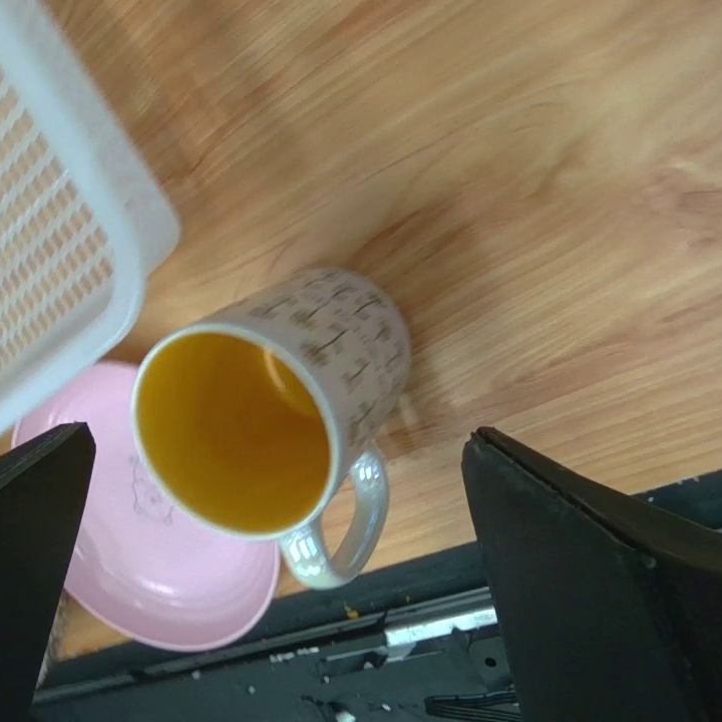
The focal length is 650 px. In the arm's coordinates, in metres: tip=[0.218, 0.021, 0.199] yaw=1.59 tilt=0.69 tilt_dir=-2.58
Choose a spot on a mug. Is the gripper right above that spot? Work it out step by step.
Mug: at (268, 389)
Spot straight below the gripper: (431, 286)
Error right in the image: about -0.078 m
Error up in the image: about -0.057 m
Image right, in the arm's axes = (cos(yaw), sin(yaw)) = (cos(1.59), sin(1.59)) = (-0.019, 1.000)
Image up, in the arm's axes = (-sin(yaw), cos(yaw)) = (-1.000, -0.019)
Move = error right * image right + error up * image up = -0.078 * (-0.019, 1.000) + (-0.057) * (-1.000, -0.019) = (0.058, -0.077) m
New position = tip + move = (0.218, 0.021) + (0.058, -0.077) = (0.276, -0.056) m
Distance to move = sqrt(0.058^2 + (-0.077)^2) = 0.096 m
Lined up (within 0.02 m)? 0.096 >= 0.02, so no
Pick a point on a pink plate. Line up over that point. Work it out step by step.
Pink plate: at (169, 580)
Spot straight below the gripper: (431, 286)
Error right in the image: about -0.167 m
Error up in the image: about -0.217 m
Image right, in the arm's axes = (cos(yaw), sin(yaw)) = (cos(1.59), sin(1.59)) = (-0.019, 1.000)
Image up, in the arm's axes = (-sin(yaw), cos(yaw)) = (-1.000, -0.019)
Move = error right * image right + error up * image up = -0.167 * (-0.019, 1.000) + (-0.217) * (-1.000, -0.019) = (0.220, -0.163) m
New position = tip + move = (0.218, 0.021) + (0.220, -0.163) = (0.438, -0.142) m
Distance to move = sqrt(0.220^2 + (-0.163)^2) = 0.274 m
Lined up to begin with (within 0.02 m)? 0.274 >= 0.02, so no
